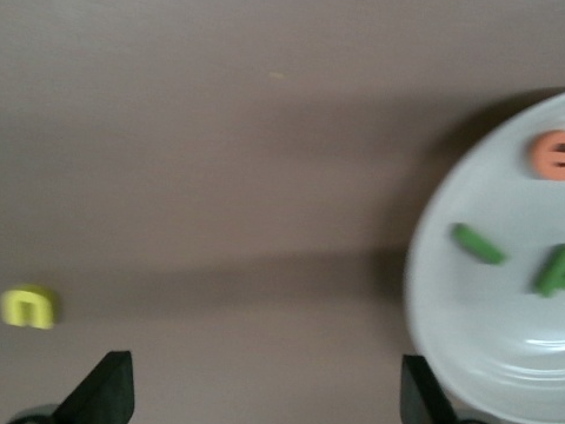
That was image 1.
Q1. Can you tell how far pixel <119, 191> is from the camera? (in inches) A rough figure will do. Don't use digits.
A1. Ten inches.

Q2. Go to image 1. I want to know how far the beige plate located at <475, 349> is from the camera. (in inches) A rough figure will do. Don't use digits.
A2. Eleven inches.

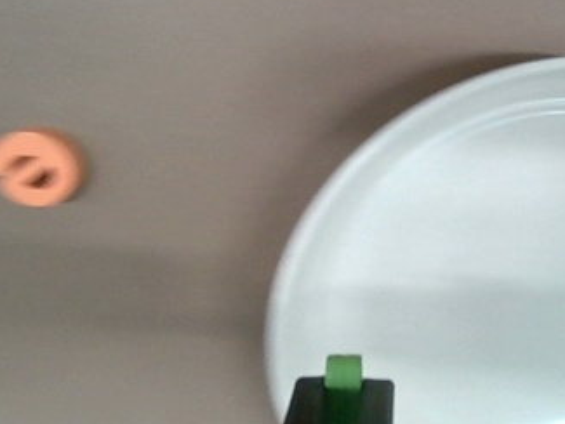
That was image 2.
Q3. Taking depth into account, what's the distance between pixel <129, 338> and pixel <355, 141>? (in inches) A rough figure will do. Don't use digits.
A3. Four inches.

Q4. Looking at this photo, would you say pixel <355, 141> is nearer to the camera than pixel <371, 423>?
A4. No.

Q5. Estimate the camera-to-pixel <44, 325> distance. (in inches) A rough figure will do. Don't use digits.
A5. Ten inches.

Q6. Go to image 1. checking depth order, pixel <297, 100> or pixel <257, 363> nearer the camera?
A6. Pixel <297, 100>.

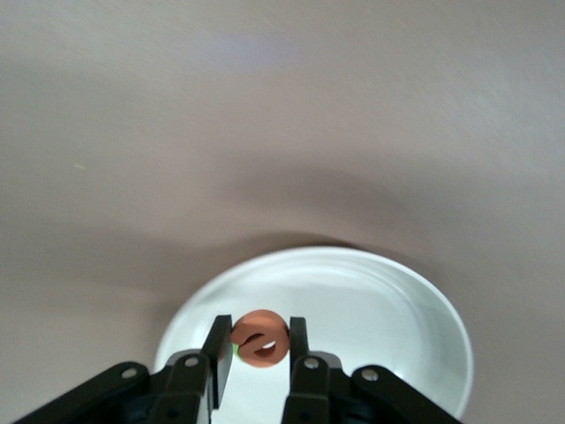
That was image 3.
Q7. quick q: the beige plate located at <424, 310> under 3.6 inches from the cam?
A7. No.

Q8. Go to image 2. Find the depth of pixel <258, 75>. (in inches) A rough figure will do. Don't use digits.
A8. Nine inches.

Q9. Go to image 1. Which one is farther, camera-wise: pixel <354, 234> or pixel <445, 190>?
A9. Pixel <354, 234>.

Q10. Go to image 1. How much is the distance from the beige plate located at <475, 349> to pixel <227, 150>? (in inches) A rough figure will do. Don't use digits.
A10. Seven inches.

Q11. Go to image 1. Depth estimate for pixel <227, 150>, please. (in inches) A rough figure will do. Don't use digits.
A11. Nine inches.

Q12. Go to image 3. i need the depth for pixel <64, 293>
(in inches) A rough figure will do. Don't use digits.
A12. Eight inches.

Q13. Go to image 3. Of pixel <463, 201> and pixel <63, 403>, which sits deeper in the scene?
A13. Pixel <463, 201>.

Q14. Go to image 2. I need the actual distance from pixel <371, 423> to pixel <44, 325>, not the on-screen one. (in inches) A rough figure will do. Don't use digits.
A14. Six inches.

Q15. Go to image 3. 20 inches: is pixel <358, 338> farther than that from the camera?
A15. No.

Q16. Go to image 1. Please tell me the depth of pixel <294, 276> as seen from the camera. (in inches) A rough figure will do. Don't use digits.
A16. Ten inches.

